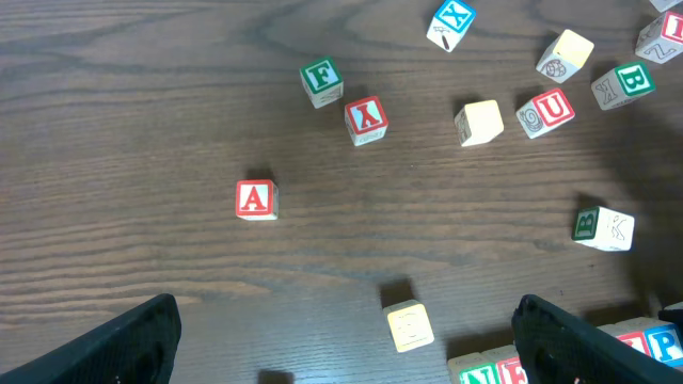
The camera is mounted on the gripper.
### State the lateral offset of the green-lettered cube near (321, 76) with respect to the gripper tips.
Left: 2.0 cm.

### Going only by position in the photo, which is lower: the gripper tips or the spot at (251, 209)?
The gripper tips.

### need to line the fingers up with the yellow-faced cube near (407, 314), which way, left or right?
Right.

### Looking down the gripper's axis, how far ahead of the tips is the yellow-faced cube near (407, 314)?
13.2 cm.

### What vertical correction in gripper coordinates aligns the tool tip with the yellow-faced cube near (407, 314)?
Down: 13.4 cm.

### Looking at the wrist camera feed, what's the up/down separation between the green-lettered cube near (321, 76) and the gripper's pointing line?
Up: 2.9 cm.

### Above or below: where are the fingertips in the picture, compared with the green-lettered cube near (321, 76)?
Below.

